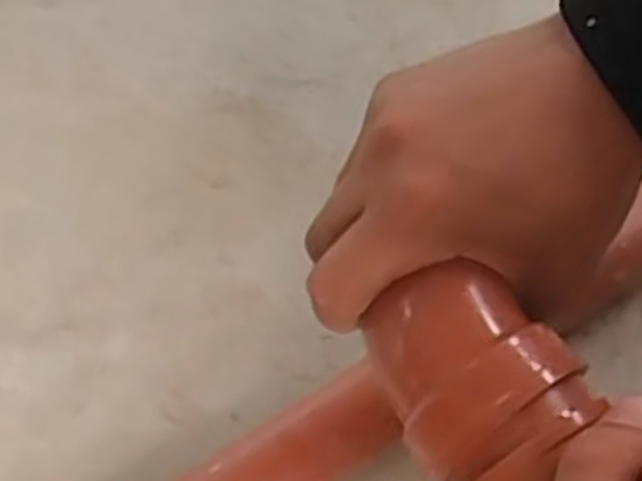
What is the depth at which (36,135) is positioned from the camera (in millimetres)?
730

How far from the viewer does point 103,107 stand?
0.752 meters

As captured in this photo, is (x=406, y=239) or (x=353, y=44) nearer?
(x=406, y=239)

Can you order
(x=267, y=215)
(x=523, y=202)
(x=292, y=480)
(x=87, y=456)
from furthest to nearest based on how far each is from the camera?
(x=267, y=215)
(x=87, y=456)
(x=292, y=480)
(x=523, y=202)

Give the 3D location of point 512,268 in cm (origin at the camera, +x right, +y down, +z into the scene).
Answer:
(6.4, 1.0, 31.4)

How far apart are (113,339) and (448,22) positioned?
0.375 metres

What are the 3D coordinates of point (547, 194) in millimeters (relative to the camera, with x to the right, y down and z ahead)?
(73, -14, 304)

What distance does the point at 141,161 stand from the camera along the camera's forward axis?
2.400 feet

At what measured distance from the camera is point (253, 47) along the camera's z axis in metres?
0.776

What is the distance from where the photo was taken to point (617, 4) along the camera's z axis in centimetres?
30.7

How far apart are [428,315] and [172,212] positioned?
42.5 centimetres

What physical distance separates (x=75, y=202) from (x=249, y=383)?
19.7cm

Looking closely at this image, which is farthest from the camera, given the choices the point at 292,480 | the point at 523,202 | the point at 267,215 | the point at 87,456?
the point at 267,215

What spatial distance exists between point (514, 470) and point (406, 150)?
4.19 inches

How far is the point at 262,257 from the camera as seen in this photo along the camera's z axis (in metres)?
0.684

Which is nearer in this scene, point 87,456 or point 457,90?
point 457,90

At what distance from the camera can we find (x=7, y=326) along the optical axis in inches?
25.99

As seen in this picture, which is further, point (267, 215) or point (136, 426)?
point (267, 215)

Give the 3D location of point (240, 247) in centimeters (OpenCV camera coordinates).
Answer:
(-6.0, 0.6, 68.9)

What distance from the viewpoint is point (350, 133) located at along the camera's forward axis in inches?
29.03

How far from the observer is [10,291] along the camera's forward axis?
26.40 inches

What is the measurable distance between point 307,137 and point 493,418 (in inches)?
18.72

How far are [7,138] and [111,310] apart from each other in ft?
0.558
